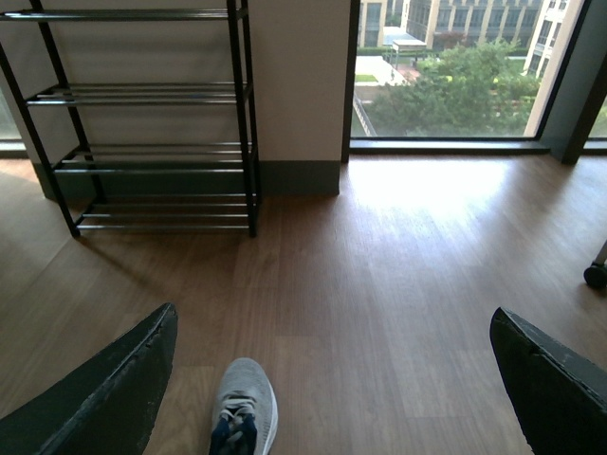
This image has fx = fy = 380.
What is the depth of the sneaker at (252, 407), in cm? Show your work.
Real size ≈ 9.9 cm
Opposite edges: (215, 404), (278, 410)
Size in pixels = sqrt((278 - 215)^2 + (410 - 404)^2) = 63 px
Distance from the camera = focal length * real size / size in pixels = 380 * 9.9 / 63 = 59.7 cm
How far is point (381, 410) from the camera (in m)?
0.61
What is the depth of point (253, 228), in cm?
103.3
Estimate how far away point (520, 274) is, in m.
0.90
